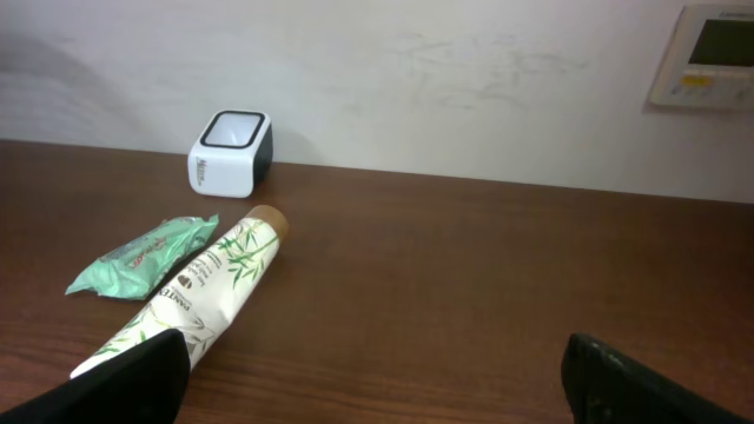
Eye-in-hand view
What is the depth gap between the gripper fingertips and the teal packet @ (124, 275), along the approach direction only? Use cm. Format: JSON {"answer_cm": 19.8}
Relative to my fingertips, how far to the side is the teal packet @ (124, 275)? Use cm. Format: JSON Use signs: + is left. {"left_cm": 21.4}
